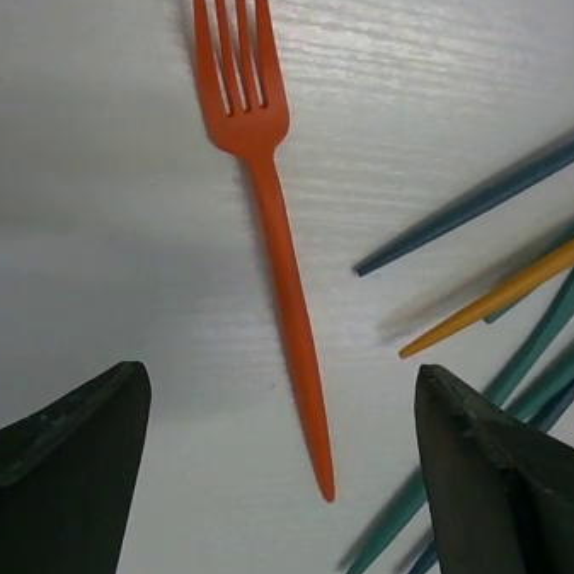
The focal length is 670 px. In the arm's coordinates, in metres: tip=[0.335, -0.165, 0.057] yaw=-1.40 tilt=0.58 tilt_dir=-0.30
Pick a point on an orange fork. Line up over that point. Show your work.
Orange fork: at (244, 111)
Where the gripper would land: (231, 291)
Offset right in the picture ≈ 0.005 m
Offset up in the picture ≈ 0.052 m
Picture right, in the arm's axes = (cos(yaw), sin(yaw)) = (cos(-1.40), sin(-1.40)) = (0.170, -0.985)
Picture up, in the arm's axes = (-sin(yaw), cos(yaw)) = (0.985, 0.170)
Move = offset right × picture right + offset up × picture up = 0.005 × (0.170, -0.985) + 0.052 × (0.985, 0.170) = (0.052, 0.004) m
Goal = tip + move = (0.335, -0.165) + (0.052, 0.004) = (0.387, -0.161) m
Distance to move = √(0.052² + 0.004²) = 0.052 m
Lined up already (within 0.02 m)? 0.052 ≥ 0.02, so no
